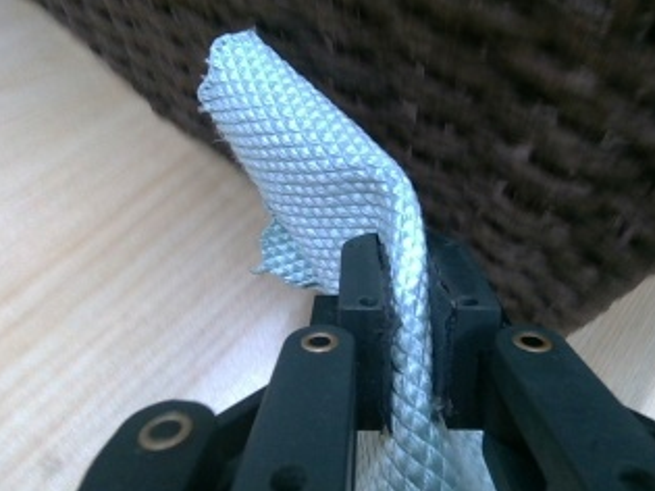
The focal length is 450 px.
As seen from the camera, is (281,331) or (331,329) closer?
(331,329)

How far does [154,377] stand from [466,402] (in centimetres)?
11.2

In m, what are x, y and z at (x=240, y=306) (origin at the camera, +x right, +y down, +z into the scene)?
(-0.031, 0.022, 0.165)

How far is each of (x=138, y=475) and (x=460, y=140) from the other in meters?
0.091

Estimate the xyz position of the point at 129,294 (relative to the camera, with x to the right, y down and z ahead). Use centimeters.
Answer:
(-7.2, 1.8, 16.9)

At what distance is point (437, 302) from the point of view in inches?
3.31

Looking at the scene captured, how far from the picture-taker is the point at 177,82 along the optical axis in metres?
0.181

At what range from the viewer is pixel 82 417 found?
0.487 feet

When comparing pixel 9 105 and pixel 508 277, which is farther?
pixel 9 105

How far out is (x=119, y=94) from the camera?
0.218 metres

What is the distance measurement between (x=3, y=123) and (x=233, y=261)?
0.133 meters

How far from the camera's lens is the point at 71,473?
141 millimetres

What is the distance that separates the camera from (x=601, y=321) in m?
0.157

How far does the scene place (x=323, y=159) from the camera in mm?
106

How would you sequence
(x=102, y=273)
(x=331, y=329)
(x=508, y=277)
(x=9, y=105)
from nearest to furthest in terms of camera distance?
1. (x=331, y=329)
2. (x=508, y=277)
3. (x=102, y=273)
4. (x=9, y=105)

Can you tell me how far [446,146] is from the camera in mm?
110

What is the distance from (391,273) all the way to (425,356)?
1.8 centimetres

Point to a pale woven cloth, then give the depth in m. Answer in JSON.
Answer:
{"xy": [329, 173], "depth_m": 0.108}
